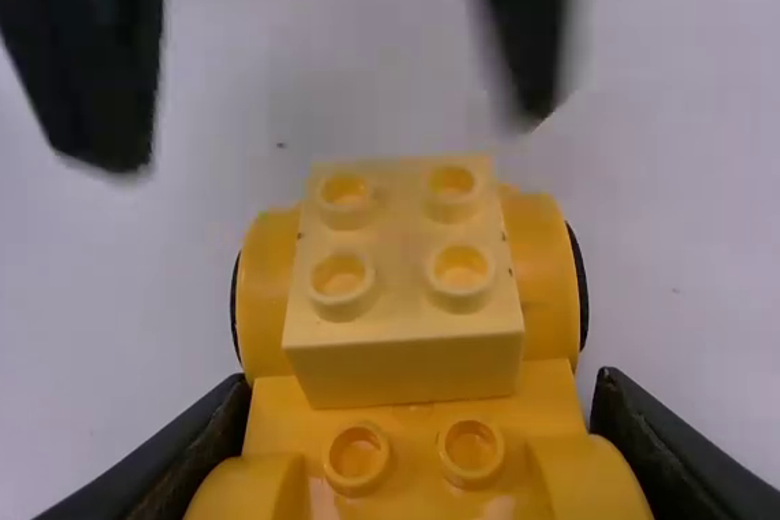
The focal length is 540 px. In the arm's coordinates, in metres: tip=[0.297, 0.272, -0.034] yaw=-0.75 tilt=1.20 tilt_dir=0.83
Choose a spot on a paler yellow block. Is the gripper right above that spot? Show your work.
Paler yellow block: pixel (404, 312)
Where the gripper would land: (427, 402)
Offset right in the image ≈ -0.002 m
Offset up in the image ≈ -0.001 m
Image right, in the arm's axes = (cos(yaw), sin(yaw)) = (cos(-0.75), sin(-0.75)) = (0.732, -0.682)
Image up, in the arm's axes = (-sin(yaw), cos(yaw)) = (0.682, 0.732)
Move = offset right × image right + offset up × image up = -0.002 × (0.732, -0.682) + (-0.001) × (0.682, 0.732) = (-0.002, 0.001) m
Target = tip + move = (0.297, 0.272) + (-0.002, 0.001) = (0.295, 0.273) m
Length of the move = √((-0.002)² + 0.001²) = 0.002 m
Lined up (within 0.02 m)? 0.002 < 0.02, so yes
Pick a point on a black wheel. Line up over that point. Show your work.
Black wheel: pixel (580, 274)
Where the gripper would land: (427, 402)
Offset right in the image ≈ 0.027 m
Offset up in the image ≈ 0.015 m
Image right, in the arm's axes = (cos(yaw), sin(yaw)) = (cos(-0.75), sin(-0.75)) = (0.732, -0.682)
Image up, in the arm's axes = (-sin(yaw), cos(yaw)) = (0.682, 0.732)
Move = offset right × image right + offset up × image up = 0.027 × (0.732, -0.682) + 0.015 × (0.682, 0.732) = (0.030, -0.007) m
Target = tip + move = (0.297, 0.272) + (0.030, -0.007) = (0.327, 0.265) m
Length of the move = √(0.030² + (-0.007)²) = 0.031 m
Lined up to begin with (within 0.02 m)? 0.031 ≥ 0.02, so no
